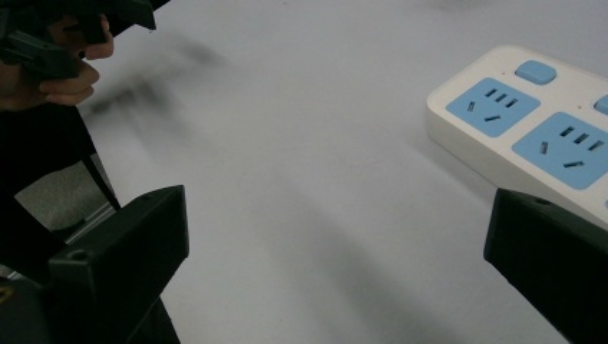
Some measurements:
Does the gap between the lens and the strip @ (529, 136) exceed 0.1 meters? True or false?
true
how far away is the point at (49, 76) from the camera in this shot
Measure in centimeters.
29.7 centimeters
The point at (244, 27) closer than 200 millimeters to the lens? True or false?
false
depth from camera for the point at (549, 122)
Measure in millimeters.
154 millimeters
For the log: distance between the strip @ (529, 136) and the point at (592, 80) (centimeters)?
4.7 centimeters
